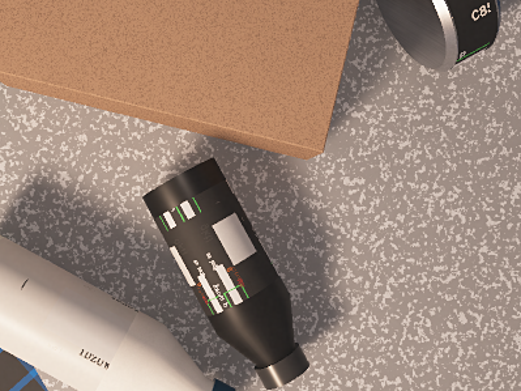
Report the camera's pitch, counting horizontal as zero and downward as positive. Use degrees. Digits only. 85
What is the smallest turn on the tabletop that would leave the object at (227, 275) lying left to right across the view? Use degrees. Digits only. 61
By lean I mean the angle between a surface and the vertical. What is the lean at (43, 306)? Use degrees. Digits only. 71
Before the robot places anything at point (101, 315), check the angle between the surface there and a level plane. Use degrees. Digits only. 43
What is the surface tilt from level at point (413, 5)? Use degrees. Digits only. 90
